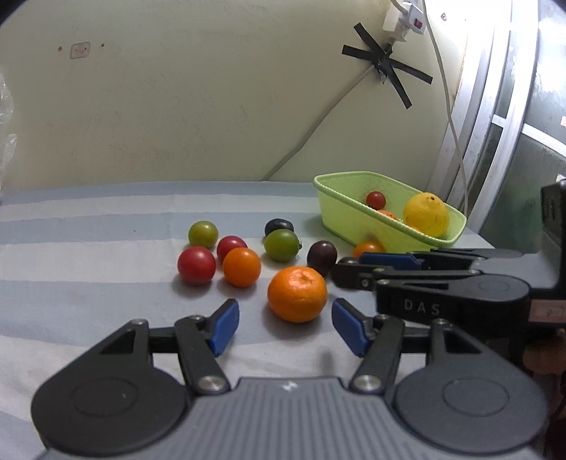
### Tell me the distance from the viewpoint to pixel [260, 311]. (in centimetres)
18.3 centimetres

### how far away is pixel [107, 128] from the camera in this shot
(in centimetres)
29.4 centimetres

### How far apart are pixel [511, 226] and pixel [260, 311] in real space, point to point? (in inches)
22.1 inches

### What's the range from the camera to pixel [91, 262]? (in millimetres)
185 millimetres

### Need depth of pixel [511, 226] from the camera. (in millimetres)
420 millimetres

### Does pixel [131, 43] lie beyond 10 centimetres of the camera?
yes

